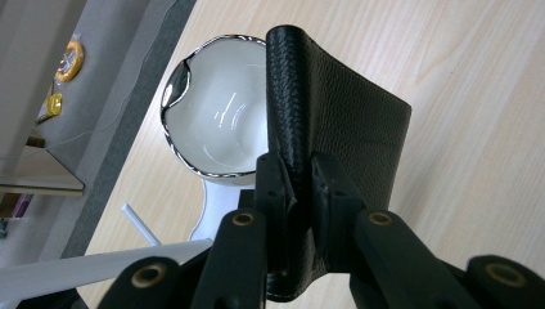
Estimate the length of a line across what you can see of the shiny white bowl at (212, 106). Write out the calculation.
True size ~ 12.4 cm
Edge pixels: (214, 39), (214, 180)
Apparent size = 180 - 39 = 141 px
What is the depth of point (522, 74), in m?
0.230
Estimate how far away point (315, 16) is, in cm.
32.7
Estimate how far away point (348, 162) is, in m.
0.146
